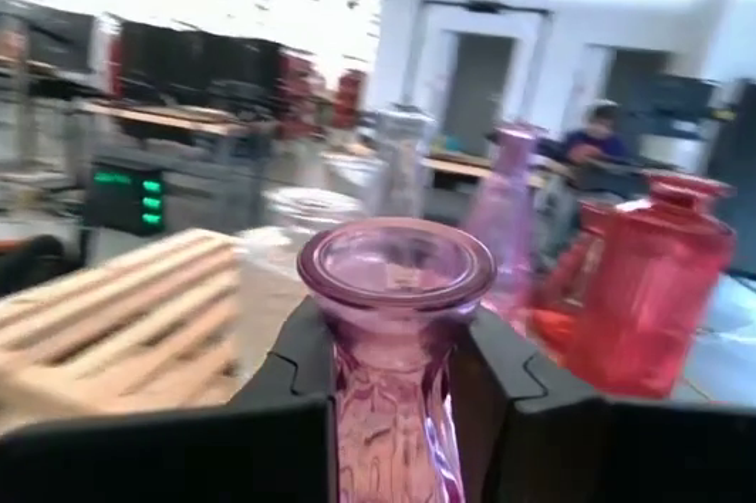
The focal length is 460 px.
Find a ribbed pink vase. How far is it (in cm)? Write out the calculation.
Position in the image: (500, 216)
Edges: (463, 226), (531, 229)
Size in the image = sqrt((531 - 463)**2 + (229 - 226)**2) = 68 px
Physical size ~ 4.8 cm
Distance from the camera = focal length * physical size / size in the image = 460 * 4.8 / 68 = 32.5 cm
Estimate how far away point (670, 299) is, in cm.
22.0
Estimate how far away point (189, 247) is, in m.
0.417
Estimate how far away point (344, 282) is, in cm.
8.7
